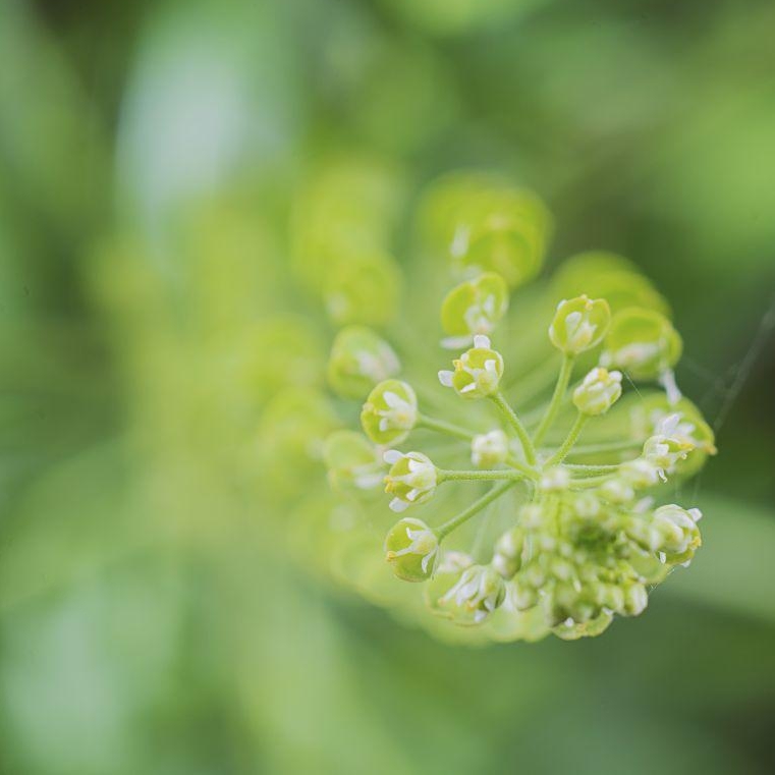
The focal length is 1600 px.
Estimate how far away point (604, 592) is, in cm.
8.8
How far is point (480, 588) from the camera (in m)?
0.09
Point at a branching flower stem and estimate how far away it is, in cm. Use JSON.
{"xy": [555, 399], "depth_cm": 9.5}
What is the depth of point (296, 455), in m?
0.12
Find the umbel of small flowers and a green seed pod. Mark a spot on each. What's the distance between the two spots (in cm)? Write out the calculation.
Umbel of small flowers: at (539, 479), depth: about 9.4 cm
Green seed pod: at (364, 290), depth: about 11.4 cm
Gap across the image: about 1.5 cm
Depth gap = 11.4 - 9.4 = 2.0 cm
Total distance = sqrt(gap across the image^2 + depth gap^2) = sqrt(1.5^2 + 2.0^2) = 2.5 cm
